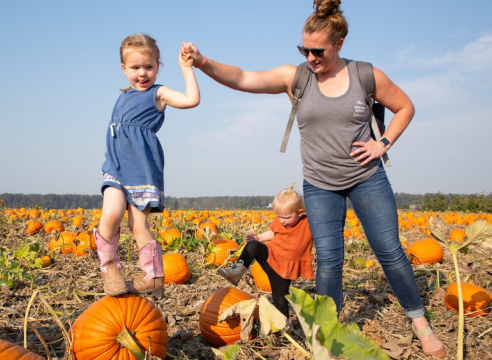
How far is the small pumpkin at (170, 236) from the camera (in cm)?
577.0
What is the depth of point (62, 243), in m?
5.504
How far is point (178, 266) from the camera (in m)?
4.375
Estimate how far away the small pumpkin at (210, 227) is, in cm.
618.8
